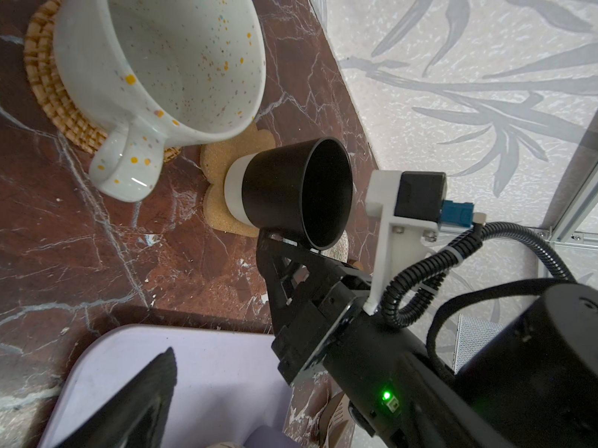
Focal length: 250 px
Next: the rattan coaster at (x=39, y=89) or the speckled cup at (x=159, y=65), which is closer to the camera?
rattan coaster
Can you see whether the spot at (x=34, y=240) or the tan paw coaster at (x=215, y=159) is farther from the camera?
tan paw coaster at (x=215, y=159)
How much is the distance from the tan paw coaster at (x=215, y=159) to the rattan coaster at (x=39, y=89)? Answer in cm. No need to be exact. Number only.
13
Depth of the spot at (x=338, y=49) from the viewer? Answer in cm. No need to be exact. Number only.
45
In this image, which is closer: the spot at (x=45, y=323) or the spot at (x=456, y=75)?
spot at (x=45, y=323)
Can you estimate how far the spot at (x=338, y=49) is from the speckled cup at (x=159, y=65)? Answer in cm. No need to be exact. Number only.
36
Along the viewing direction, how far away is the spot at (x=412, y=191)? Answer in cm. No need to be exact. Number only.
16
